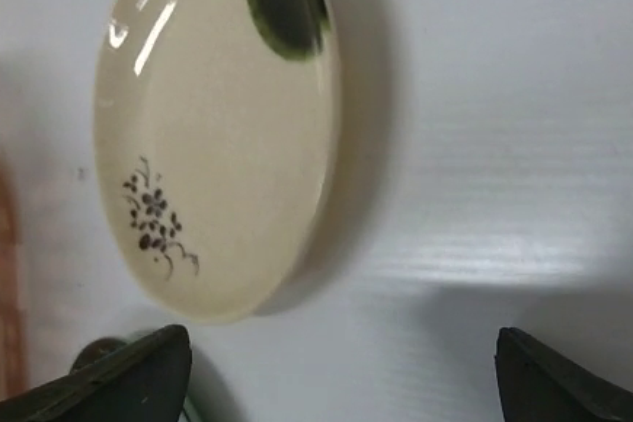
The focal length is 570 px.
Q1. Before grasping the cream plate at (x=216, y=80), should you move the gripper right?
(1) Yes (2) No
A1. (2)

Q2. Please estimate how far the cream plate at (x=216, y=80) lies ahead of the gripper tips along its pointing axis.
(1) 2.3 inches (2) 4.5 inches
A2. (2)

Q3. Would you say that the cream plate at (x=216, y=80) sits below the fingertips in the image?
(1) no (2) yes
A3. (1)

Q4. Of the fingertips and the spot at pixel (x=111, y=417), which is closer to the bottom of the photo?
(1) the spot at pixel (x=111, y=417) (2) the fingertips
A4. (1)

